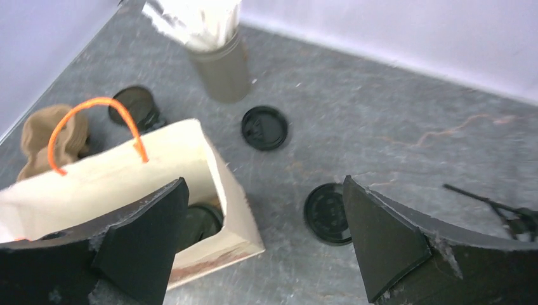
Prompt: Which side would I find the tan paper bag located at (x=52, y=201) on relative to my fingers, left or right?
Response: left

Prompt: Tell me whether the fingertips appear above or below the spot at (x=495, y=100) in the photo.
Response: below

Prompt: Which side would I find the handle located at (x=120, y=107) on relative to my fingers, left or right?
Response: left

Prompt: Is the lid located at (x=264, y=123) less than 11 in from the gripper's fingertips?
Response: no

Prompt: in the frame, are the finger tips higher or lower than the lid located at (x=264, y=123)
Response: lower

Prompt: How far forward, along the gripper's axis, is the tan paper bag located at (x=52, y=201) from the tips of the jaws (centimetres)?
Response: 6.1

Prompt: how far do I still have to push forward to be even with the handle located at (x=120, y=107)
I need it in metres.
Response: 0.079

